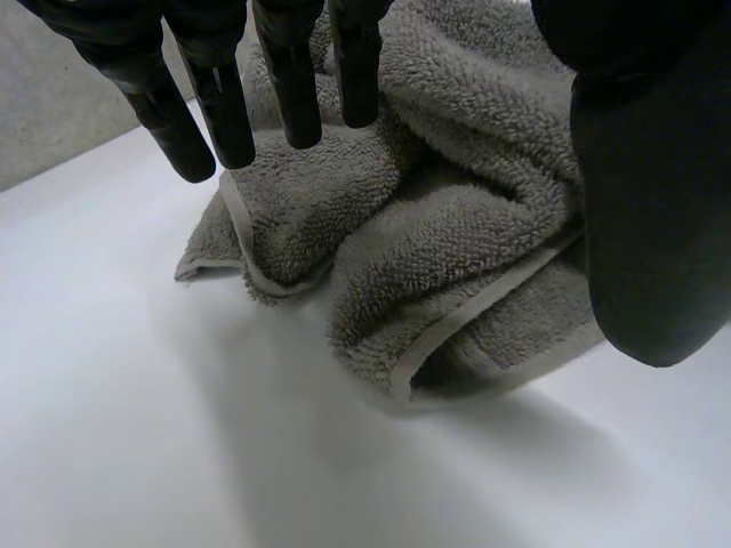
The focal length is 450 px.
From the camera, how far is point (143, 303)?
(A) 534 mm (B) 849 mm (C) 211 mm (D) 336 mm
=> D
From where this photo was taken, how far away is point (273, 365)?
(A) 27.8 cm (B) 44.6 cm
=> A
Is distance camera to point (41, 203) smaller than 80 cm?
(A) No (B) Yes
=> B
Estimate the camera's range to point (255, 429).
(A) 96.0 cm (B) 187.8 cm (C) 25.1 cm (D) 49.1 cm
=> C
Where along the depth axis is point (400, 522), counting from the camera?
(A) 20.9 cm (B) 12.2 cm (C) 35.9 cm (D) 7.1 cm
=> A
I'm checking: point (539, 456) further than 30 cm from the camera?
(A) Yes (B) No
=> B
